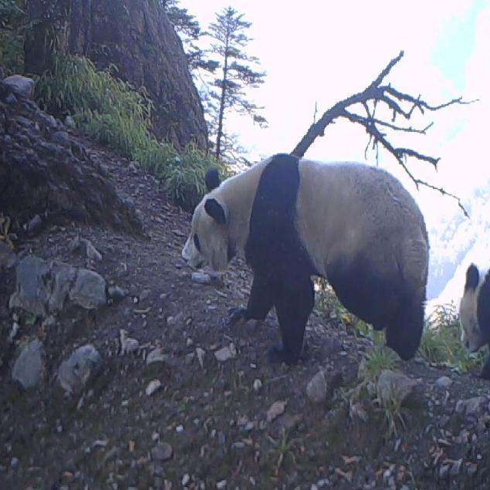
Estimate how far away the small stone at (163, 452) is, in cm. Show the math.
Opposite edges: (150, 451), (173, 451)
True size ≈ 13.5 cm
Size in the image = 173 − 150 = 23 px
Focal length ≈ 640 px
Distance from the camera = focal length × true size ÷ size in the image = 640 × 13.5 ÷ 23 = 375.7 cm
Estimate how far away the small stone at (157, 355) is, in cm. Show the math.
Opposite edges: (146, 357), (166, 357)
True size ≈ 14.1 cm
Size in the image = 166 − 146 = 20 px
Distance from the camera = focal length × true size ÷ size in the image = 640 × 14.1 ÷ 20 = 451.2 cm
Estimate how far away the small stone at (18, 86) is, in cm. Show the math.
Opposite edges: (3, 79), (33, 90)
True size ≈ 34.9 cm
Size in the image = √((33 − 3)² + (90 − 79)²) = 32 px
Distance from the camera = focal length × true size ÷ size in the image = 640 × 34.9 ÷ 32 = 698.0 cm
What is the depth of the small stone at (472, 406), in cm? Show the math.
Opposite edges: (455, 407), (486, 401)
True size ≈ 18.7 cm
Size in the image = √((486 − 455)² + (407 − 401)²) = 32 px
Distance from the camera = focal length × true size ÷ size in the image = 640 × 18.7 ÷ 32 = 374.0 cm
